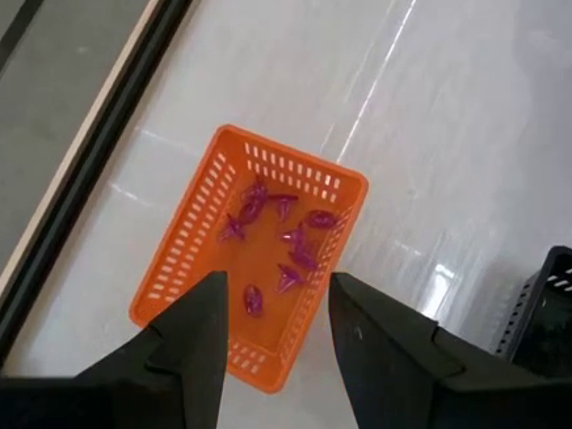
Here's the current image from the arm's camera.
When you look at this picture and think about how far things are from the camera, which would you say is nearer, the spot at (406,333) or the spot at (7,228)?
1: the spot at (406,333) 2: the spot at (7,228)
1
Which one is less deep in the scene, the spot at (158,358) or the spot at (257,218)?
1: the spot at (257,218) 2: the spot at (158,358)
2
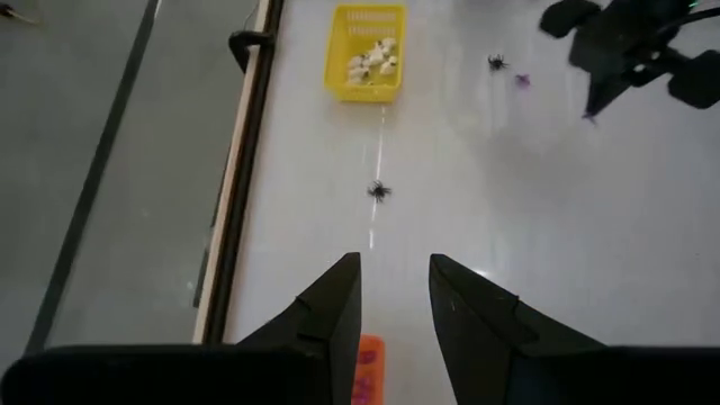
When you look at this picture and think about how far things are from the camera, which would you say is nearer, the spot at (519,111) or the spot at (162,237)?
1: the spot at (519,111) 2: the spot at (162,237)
1
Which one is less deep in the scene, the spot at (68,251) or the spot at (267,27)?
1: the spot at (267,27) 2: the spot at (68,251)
1
